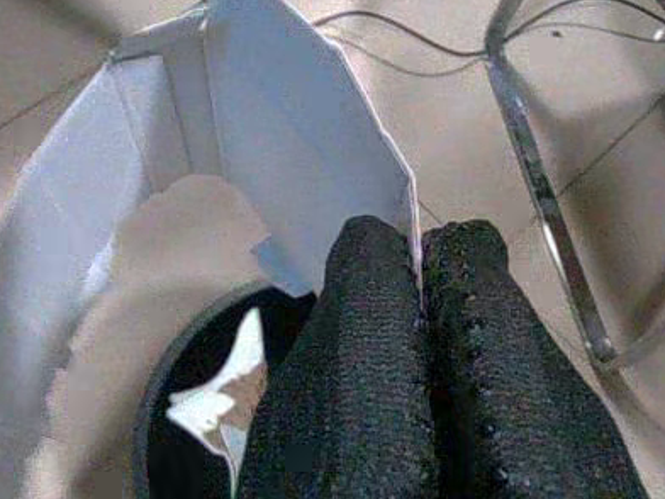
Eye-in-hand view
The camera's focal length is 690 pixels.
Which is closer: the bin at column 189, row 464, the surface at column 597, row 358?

The bin at column 189, row 464

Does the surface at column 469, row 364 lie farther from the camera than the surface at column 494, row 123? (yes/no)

No

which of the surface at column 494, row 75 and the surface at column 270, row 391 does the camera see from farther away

The surface at column 494, row 75

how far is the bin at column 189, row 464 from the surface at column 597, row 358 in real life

Approx. 17.4 inches

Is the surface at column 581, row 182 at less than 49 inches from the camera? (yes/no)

Yes

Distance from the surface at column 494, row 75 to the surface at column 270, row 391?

Approx. 34.9 inches

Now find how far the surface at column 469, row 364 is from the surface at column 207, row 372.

Approx. 20.3 inches

